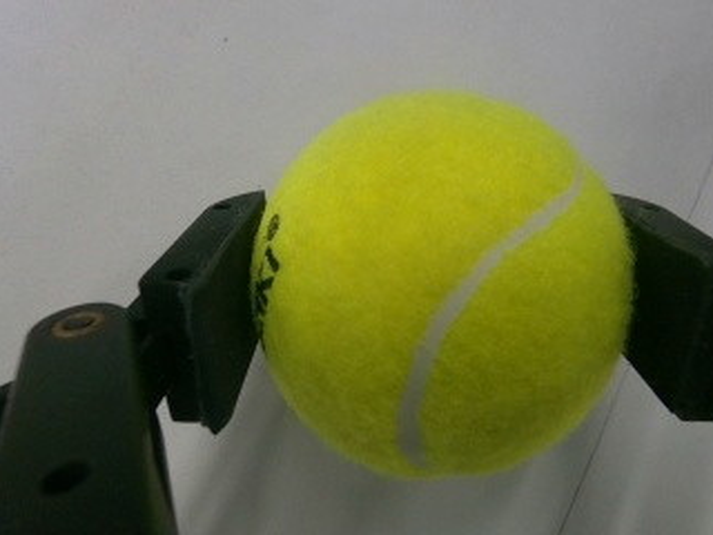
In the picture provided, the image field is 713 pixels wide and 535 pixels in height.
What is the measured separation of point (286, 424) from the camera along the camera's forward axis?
0.11 metres

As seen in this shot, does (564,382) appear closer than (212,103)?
Yes

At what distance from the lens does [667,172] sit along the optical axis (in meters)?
0.13

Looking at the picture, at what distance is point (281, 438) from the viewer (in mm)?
113

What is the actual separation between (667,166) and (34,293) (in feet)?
0.55

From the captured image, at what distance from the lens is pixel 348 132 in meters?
0.07

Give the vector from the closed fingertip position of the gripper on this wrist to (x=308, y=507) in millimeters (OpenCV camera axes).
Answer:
(-25, 59, 3)

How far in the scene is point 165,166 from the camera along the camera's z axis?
0.13 m

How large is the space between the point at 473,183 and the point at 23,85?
129mm

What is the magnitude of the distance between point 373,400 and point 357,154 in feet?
0.10

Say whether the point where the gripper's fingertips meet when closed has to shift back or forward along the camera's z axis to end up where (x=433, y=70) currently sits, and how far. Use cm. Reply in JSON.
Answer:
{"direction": "forward", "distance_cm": 2.9}

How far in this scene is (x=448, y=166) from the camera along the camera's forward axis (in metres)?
0.06

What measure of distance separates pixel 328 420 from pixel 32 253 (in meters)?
0.10

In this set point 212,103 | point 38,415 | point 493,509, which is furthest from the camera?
point 212,103

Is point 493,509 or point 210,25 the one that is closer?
point 493,509

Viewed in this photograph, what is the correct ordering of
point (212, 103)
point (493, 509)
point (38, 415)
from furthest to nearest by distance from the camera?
point (212, 103) → point (493, 509) → point (38, 415)

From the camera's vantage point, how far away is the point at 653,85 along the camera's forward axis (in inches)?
5.39

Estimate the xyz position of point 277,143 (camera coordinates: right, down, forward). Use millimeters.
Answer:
(-20, -32, 129)

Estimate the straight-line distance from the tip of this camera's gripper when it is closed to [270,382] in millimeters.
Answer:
47

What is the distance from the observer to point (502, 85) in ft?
0.44

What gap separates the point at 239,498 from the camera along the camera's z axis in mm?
111

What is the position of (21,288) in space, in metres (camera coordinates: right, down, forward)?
(-0.078, 0.005, 0.120)

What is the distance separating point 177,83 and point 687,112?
0.15 m

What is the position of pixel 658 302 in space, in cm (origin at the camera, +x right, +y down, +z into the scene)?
(5.3, 0.6, 8.1)

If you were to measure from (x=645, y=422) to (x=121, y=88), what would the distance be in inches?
6.30

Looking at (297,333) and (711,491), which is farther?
(711,491)

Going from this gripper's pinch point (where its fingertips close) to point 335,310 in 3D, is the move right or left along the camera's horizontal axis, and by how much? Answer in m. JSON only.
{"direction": "left", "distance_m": 0.017}
